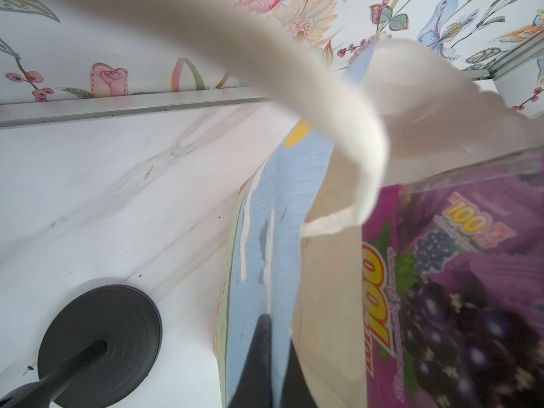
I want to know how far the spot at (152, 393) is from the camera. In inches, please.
10.4 in

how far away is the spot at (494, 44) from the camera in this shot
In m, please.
0.544 m

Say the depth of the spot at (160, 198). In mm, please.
309 mm

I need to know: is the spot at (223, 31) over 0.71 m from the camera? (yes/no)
no

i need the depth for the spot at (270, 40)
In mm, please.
329 mm

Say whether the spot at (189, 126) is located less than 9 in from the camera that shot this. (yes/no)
no

